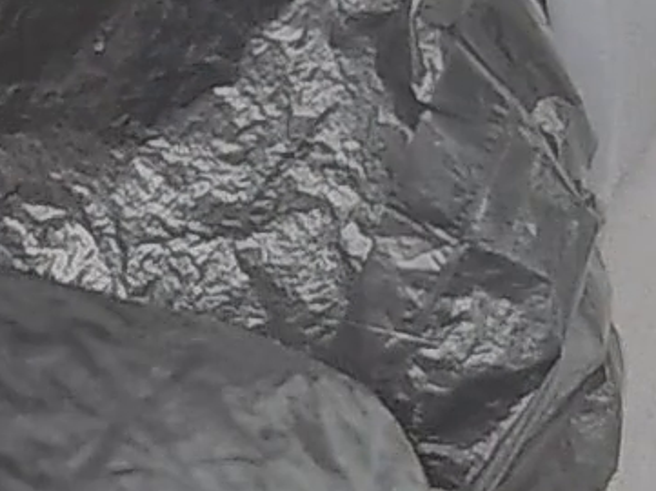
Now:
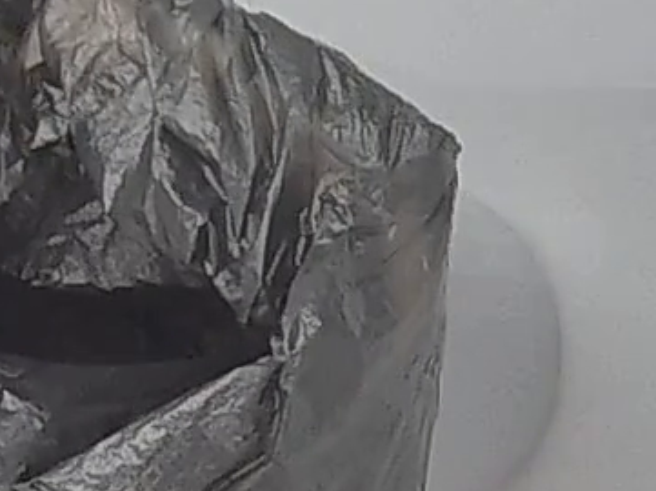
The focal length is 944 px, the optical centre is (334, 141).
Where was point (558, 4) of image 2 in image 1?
out of view
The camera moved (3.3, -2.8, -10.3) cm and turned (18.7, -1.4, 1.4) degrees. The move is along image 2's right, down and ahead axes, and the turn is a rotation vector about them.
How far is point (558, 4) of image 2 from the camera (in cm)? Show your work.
Same point in image 1: out of view, so can't triangulate
Estimated depth ≈ 49.0 cm
